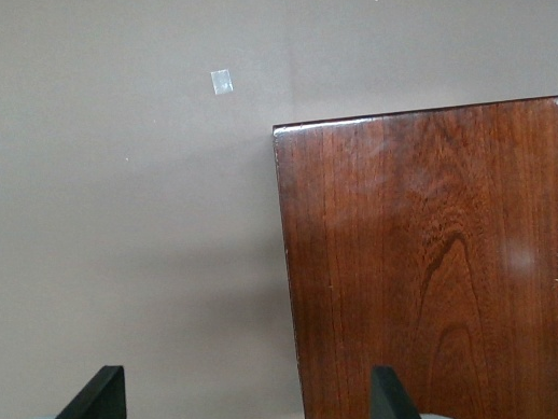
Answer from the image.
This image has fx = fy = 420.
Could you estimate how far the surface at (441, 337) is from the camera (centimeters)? ~39.5 centimeters
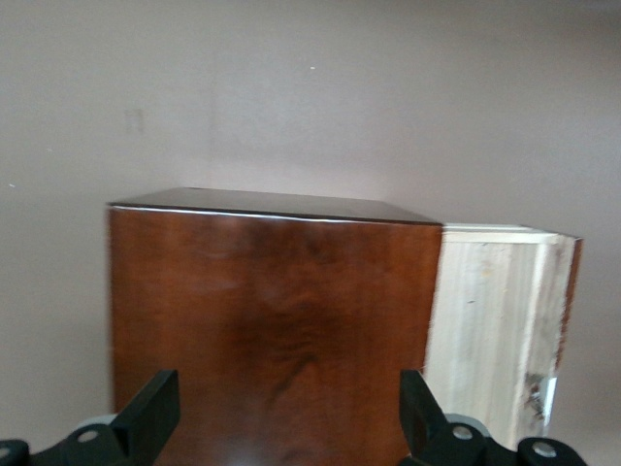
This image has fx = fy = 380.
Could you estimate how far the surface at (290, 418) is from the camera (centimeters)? ~31.6 centimeters
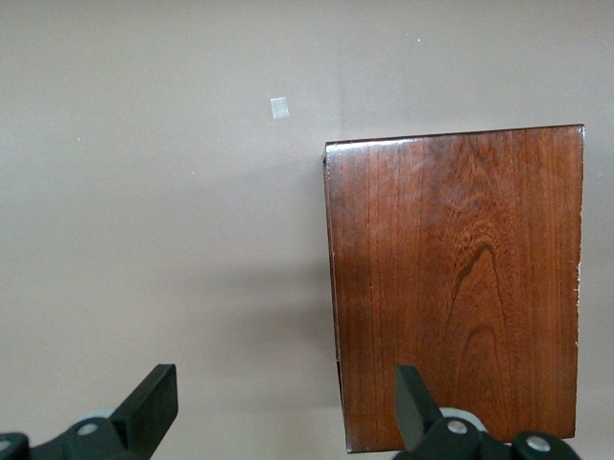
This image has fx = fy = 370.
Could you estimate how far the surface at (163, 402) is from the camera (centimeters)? ~13.8 centimeters
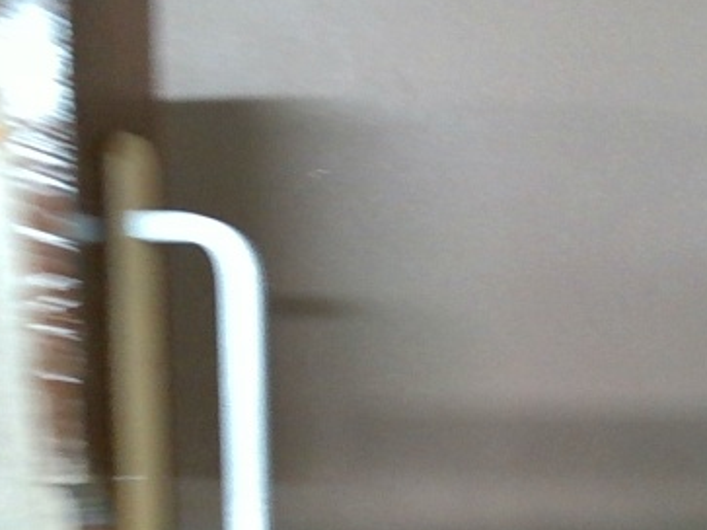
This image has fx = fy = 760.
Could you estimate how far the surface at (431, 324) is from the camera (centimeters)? ~34.2 centimeters
